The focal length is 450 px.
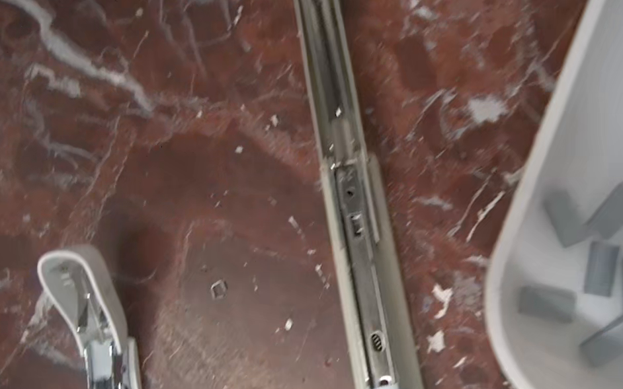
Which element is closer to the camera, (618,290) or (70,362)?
(618,290)

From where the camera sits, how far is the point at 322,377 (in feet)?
0.810

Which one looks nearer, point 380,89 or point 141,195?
point 380,89

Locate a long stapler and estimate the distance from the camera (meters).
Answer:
[352,202], 0.225 meters

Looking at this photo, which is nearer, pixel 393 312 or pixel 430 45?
pixel 393 312

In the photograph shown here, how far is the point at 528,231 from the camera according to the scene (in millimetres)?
224

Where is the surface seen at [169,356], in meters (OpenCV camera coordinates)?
(-0.078, 0.088, 0.268)

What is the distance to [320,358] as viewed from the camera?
248 millimetres

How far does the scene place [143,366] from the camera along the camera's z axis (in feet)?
0.888

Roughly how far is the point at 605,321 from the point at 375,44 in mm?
190

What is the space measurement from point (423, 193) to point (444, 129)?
0.036 meters

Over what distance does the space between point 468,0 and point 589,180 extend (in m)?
0.116

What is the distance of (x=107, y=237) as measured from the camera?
0.282 meters

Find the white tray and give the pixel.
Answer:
(567, 93)

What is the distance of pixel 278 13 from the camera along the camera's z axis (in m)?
0.271

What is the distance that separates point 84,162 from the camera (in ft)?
0.946

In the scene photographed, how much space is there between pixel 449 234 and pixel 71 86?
236mm

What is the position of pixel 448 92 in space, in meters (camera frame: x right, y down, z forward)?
(0.078, -0.054, 0.245)

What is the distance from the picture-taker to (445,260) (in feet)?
0.777
